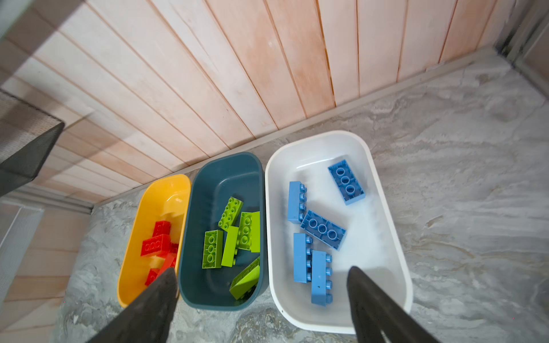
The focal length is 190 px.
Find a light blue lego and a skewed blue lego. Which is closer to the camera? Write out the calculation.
Light blue lego: at (321, 298), depth ≈ 25.9 cm
Skewed blue lego: at (298, 189), depth ≈ 33.2 cm
Comparison: 25.9 < 33.2
Closer to the camera: light blue lego
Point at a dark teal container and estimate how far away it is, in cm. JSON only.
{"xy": [231, 176], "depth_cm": 44.6}
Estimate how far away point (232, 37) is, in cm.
30.5
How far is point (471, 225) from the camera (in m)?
0.247
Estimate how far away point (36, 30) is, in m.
0.280
